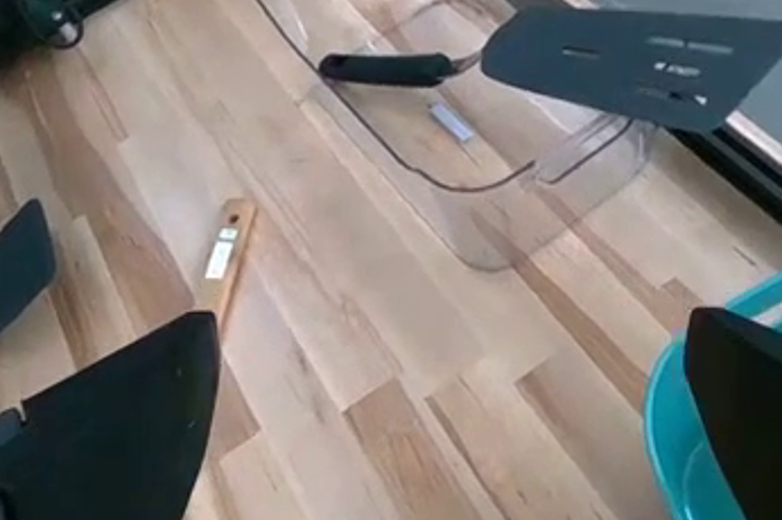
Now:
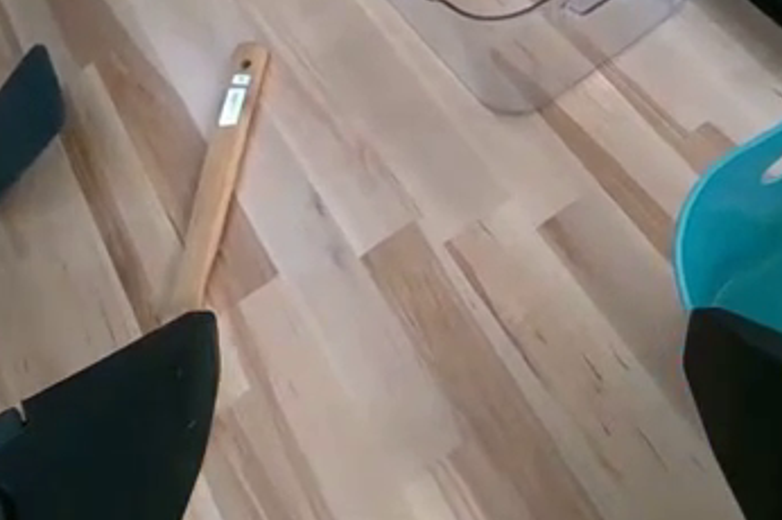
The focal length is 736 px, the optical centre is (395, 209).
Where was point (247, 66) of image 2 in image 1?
[234, 221]
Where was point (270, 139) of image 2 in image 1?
[254, 292]
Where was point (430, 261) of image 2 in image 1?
[411, 417]
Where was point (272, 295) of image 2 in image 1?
[254, 451]
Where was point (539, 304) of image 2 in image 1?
[519, 461]
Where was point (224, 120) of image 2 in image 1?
[211, 274]
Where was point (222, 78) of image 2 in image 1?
[210, 231]
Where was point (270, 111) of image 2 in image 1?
[255, 265]
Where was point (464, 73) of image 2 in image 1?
[442, 229]
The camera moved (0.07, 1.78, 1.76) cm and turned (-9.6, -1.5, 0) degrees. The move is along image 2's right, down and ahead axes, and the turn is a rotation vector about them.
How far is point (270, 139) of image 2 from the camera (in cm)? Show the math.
Match in image 1: (254, 292)
Lens distortion: small
With the camera's turn undone = (254, 292) rotated by (9.6, 1.5, 0) degrees = (275, 168)
Parallax in y = 168 - 139 = 29 px
Pixels from centre = 168 - 209 = -41 px
Depth = (focal length · move down - pixels from centre · move ahead) / parallax = (736 · 1.78 - (-41) · 1.76) / 29 = (1310.08 - (-72.16)) / 29 = 1382.24 / 29 = 47.7 cm
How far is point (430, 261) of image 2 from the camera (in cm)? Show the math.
Match in image 1: (411, 417)
Lens distortion: small
With the camera's turn undone = (411, 417) rotated by (9.6, 1.5, 0) degrees = (430, 289)
Parallax in y = 289 - 261 = 28 px
Pixels from centre = 289 - 209 = 80 px
Depth = (focal length · move down - pixels from centre · move ahead) / parallax = (736 · 1.78 - 80 · 1.76) / 28 = (1310.08 - 140.8) / 28 = 1169.28 / 28 = 41.8 cm
